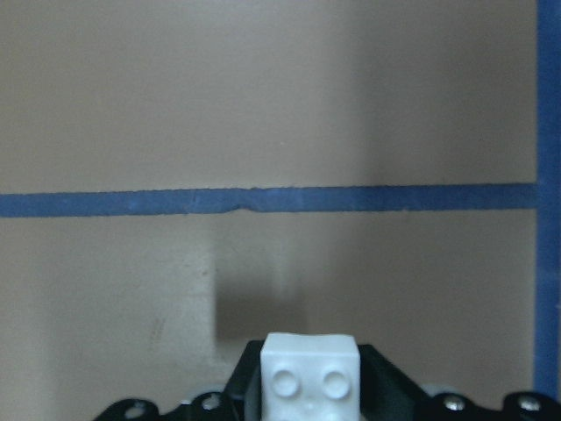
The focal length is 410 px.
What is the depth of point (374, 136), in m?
0.178
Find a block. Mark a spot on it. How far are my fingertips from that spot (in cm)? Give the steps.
Where the fingertips would meet: at (314, 357), depth ≈ 16.0 cm
Block: at (310, 372), depth ≈ 13.3 cm
Forward = object depth - fingertip depth = 13.3 - 16.0 = -2.7 cm
Right of the fingertips ≈ -0.3 cm
Down from the fingertips ≈ -0.5 cm
Total distance = sqrt(forward^2 + right^2 + down^2) = sqrt((-2.7)^2 + (-0.3)^2 + (-0.5)^2) = 2.8 cm
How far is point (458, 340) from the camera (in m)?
0.178
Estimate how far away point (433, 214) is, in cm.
17.7
